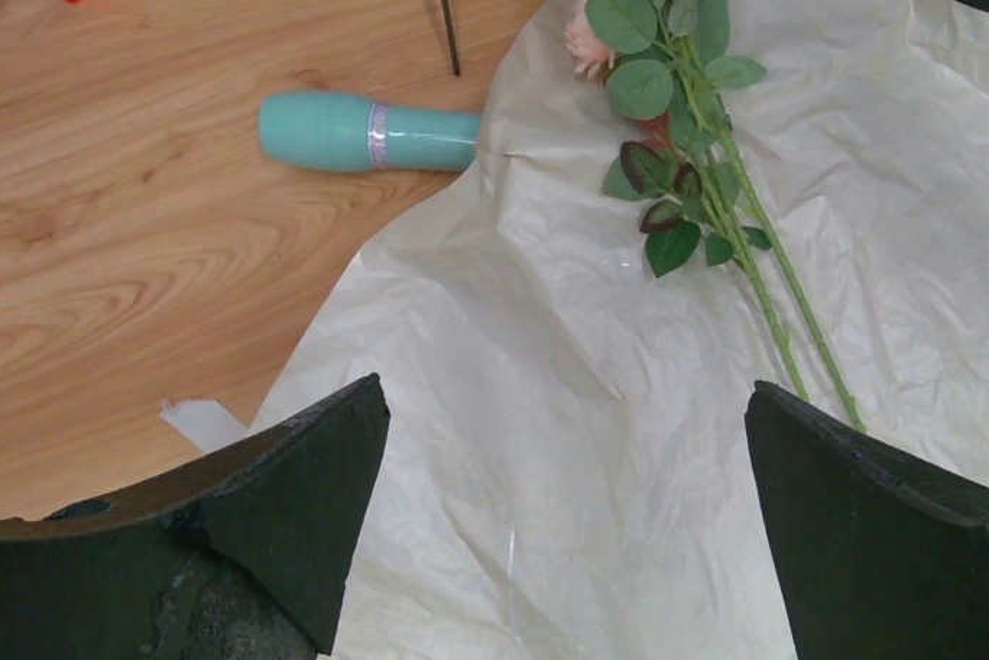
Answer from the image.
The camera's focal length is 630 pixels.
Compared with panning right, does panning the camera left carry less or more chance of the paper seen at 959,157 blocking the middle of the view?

less

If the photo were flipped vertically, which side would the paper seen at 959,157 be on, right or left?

right

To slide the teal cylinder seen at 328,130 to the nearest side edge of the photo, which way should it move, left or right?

left

